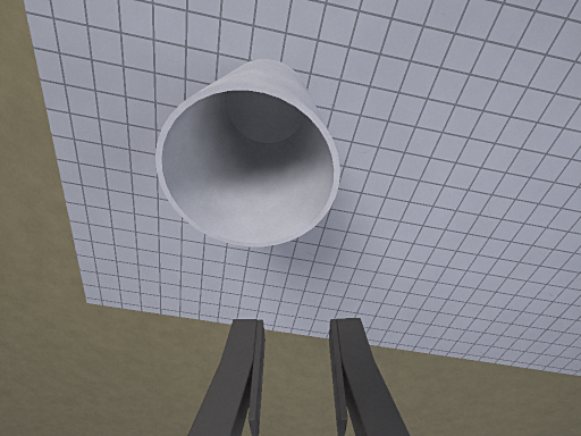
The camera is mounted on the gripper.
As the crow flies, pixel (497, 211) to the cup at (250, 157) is 0.223 m.
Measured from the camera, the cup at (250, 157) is 0.263 m away.
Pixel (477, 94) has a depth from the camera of 0.258 m.
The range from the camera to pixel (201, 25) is 0.237 m.
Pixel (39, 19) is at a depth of 0.238 m.
